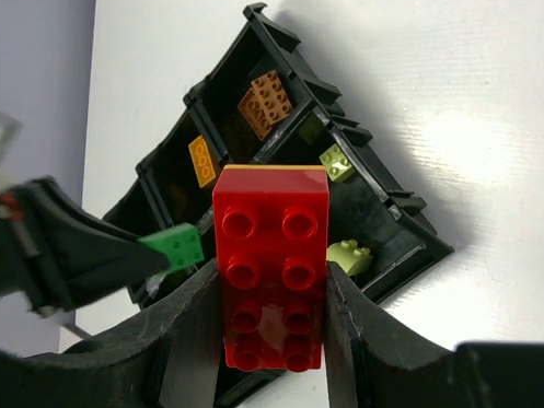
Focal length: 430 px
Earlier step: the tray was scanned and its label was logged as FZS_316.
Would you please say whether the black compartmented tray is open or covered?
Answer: The tray is open, with its compartments uncovered.
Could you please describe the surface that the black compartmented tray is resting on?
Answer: A smooth, whitish surface
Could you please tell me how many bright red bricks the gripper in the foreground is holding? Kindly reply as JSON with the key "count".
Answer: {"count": 1}
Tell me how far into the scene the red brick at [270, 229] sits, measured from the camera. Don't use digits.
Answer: thirteen centimetres
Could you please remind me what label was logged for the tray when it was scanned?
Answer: FZS_316
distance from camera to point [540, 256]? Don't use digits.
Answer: thirty-four centimetres
